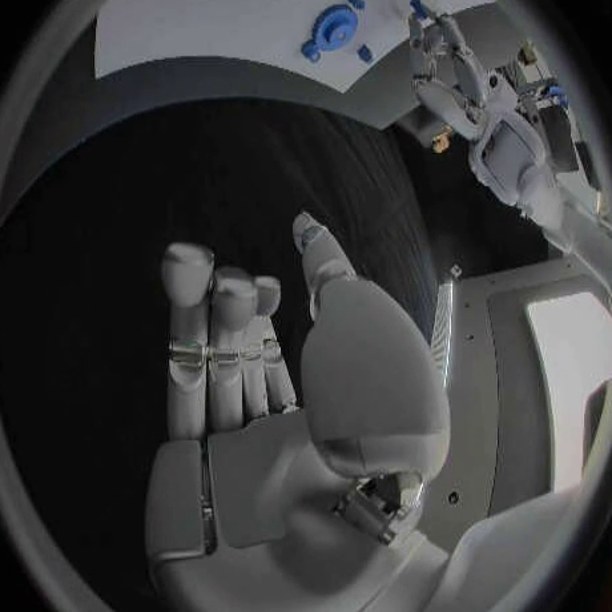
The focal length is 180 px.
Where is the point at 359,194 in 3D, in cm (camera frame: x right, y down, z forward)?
(37.2, -60.6, 110.9)

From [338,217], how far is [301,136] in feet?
1.346

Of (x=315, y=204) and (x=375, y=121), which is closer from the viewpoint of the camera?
(x=375, y=121)

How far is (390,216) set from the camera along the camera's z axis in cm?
141.9

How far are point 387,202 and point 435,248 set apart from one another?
1718 mm

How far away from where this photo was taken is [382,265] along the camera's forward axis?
4.129 feet

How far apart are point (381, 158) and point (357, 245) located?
1.010 meters

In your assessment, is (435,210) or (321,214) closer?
(321,214)

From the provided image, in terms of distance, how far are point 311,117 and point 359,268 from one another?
0.794m

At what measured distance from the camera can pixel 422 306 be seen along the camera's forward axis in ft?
6.331

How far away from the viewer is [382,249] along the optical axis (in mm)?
1277

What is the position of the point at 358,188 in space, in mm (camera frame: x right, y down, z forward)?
(364, -643, 1101)

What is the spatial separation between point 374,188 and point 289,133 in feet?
2.730

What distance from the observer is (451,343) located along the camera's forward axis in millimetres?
1917

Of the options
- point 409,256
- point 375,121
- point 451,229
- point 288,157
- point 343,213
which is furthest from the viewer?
point 451,229

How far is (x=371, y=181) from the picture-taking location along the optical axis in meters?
1.241

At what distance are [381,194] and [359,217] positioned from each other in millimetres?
476

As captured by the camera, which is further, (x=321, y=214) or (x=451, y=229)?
(x=451, y=229)

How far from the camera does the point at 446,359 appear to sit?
72.74 inches

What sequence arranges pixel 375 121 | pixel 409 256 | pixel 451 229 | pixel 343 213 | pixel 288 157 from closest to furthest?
pixel 375 121, pixel 288 157, pixel 343 213, pixel 409 256, pixel 451 229

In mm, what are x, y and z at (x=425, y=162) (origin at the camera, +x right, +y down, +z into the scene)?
(1713, -1624, 1929)

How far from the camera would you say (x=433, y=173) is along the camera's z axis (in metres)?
1.943

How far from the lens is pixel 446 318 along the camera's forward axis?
217.5 cm
